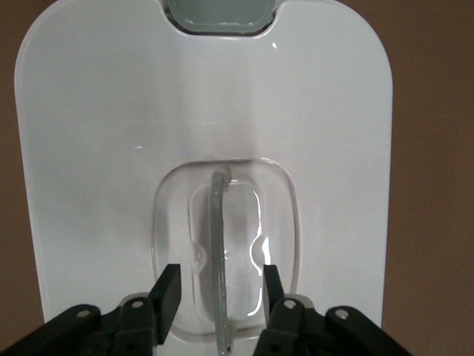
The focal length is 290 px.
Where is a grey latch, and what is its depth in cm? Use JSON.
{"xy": [200, 16], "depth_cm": 16.1}
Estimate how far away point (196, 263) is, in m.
0.188
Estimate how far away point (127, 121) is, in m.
0.167
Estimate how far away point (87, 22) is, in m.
0.155
